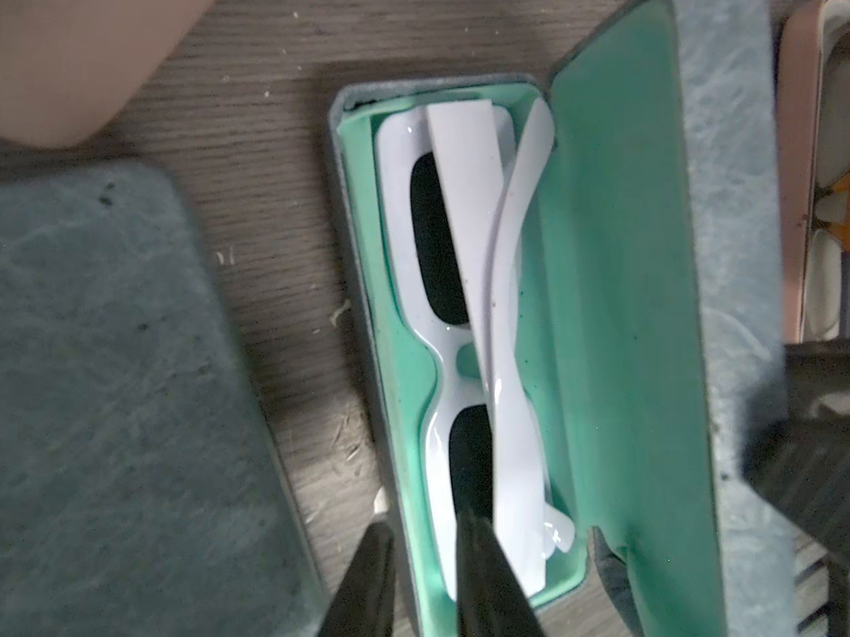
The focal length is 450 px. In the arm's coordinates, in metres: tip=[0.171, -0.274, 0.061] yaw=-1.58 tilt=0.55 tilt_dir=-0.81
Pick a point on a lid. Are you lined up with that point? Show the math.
Lid: at (660, 194)
Where the gripper would land: (357, 459)
Gap right in the image ≈ 0.045 m
Gap up in the image ≈ 0.069 m
Image right, in the arm's axes = (cos(yaw), sin(yaw)) = (cos(-1.58), sin(-1.58)) = (-0.009, -1.000)
Image up, in the arm's axes = (-sin(yaw), cos(yaw)) = (1.000, -0.009)
Move = gap right × image right + gap up × image up = 0.045 × (-0.009, -1.000) + 0.069 × (1.000, -0.009) = (0.069, -0.046) m
New position = tip + move = (0.171, -0.274) + (0.069, -0.046) = (0.240, -0.320) m
Distance to move = √(0.069² + (-0.046)²) = 0.083 m
Lined up (within 0.02 m)? 0.083 ≥ 0.02, so no
